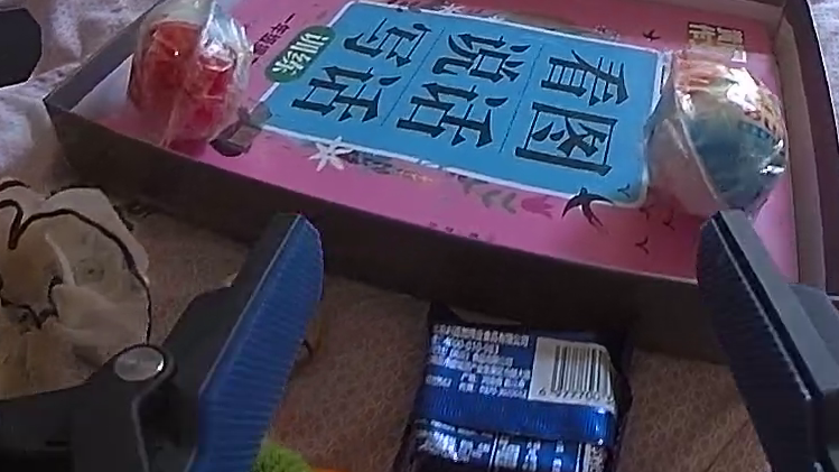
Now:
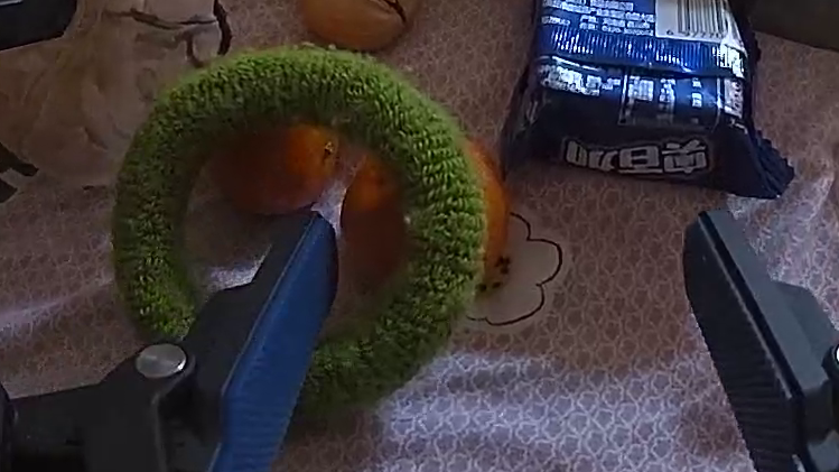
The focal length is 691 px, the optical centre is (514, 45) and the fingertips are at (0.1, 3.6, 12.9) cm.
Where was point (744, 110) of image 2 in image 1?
[603, 470]
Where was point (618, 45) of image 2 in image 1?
[492, 409]
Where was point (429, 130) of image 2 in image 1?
out of view
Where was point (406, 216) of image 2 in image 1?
out of view
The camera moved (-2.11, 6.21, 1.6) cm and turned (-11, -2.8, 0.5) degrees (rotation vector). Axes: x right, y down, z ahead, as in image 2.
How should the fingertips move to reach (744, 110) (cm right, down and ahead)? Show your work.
In image 1: (603, 470)
Lens distortion: too large to triangulate
Depth ≈ 14.9 cm
Right of the camera ≈ 5.2 cm
Down from the camera ≈ 1.5 cm
From the fingertips = (right, down, depth) - fingertips = (5.2, 1.5, 14.9) - (0.1, 3.6, 12.9) = (5.1, -2.1, 2.0) cm
Would the fingertips close on that exact spot? no
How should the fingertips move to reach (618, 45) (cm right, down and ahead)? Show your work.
In image 1: (492, 409)
Lens distortion: too large to triangulate
Depth ≈ 16.2 cm
Right of the camera = (x - centre x) · depth / focal length = (618 - 514) · 16.2 / 691 = 2.4 cm
Down from the camera = (y - centre y) · depth / focal length = (45 - 45) · 16.2 / 691 = 0.0 cm
From the fingertips = (right, down, depth) - fingertips = (2.4, 0.0, 16.2) - (0.1, 3.6, 12.9) = (2.3, -3.6, 3.3) cm
Would the fingertips close on that exact spot? no
